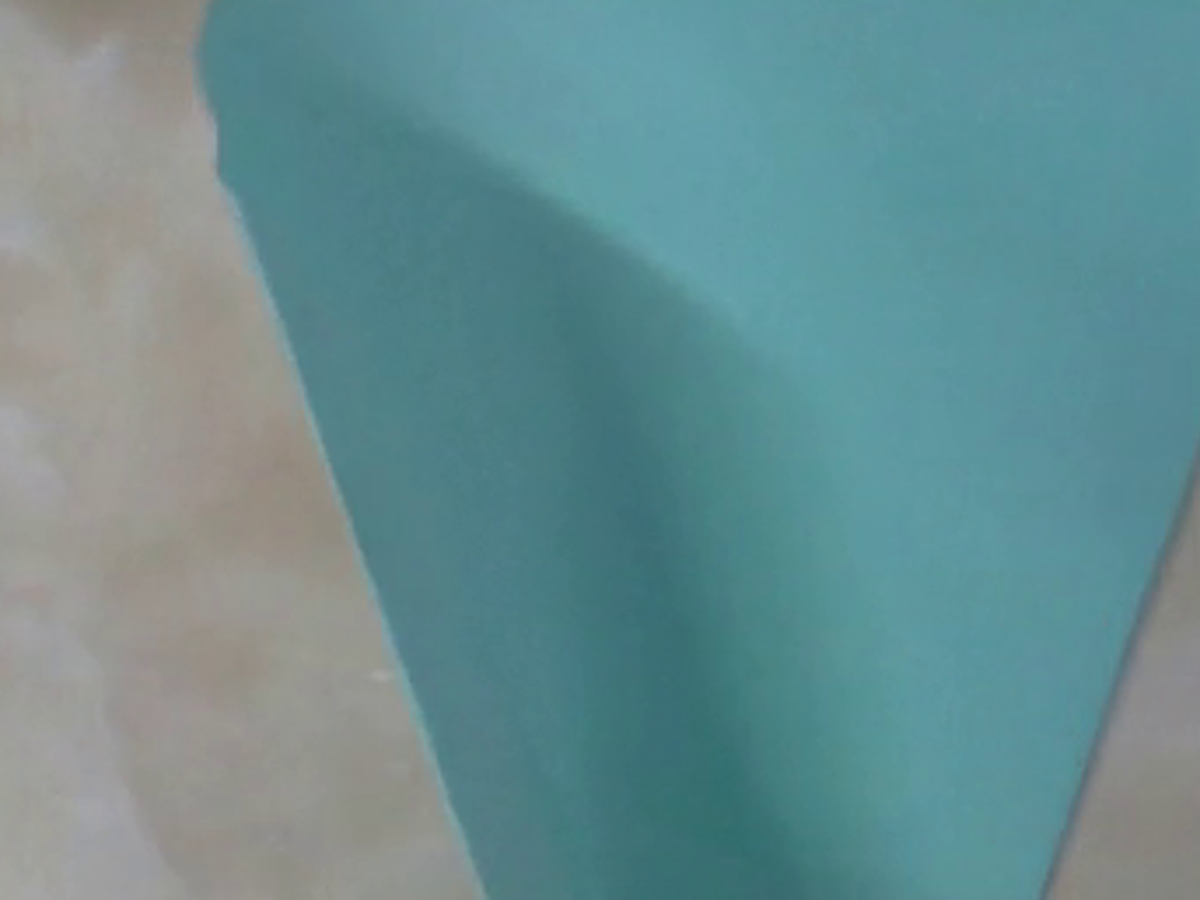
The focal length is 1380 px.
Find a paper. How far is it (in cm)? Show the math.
Pixel: (760, 187)
Endpoints: (260, 259), (1153, 567)
Apparent size = sqrt((1153 - 260)**2 + (567 - 259)**2) = 945 px
Actual size ~ 8.9 cm
Distance from the camera = focal length * actual size / apparent size = 1380 * 8.9 / 945 = 13.0 cm
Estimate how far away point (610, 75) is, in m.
0.133
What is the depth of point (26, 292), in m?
0.142
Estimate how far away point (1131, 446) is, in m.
0.116
